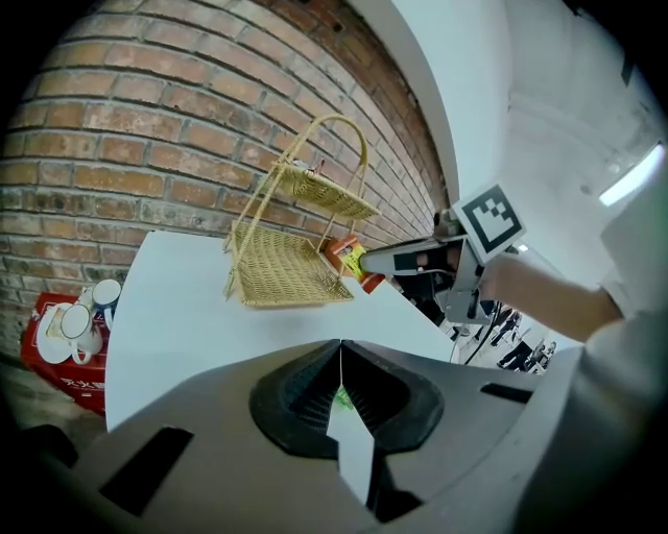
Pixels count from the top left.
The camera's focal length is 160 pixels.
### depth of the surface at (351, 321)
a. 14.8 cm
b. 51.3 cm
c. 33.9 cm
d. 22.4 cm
c.

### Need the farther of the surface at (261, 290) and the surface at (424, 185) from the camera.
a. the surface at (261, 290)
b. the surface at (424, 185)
b.

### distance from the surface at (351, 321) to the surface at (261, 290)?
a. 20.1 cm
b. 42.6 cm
a.

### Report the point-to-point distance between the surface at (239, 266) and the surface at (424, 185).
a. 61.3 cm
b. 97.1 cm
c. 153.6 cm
b.

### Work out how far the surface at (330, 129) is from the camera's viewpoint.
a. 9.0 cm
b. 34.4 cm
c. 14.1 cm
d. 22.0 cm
b.

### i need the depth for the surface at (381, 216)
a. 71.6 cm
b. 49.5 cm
a.

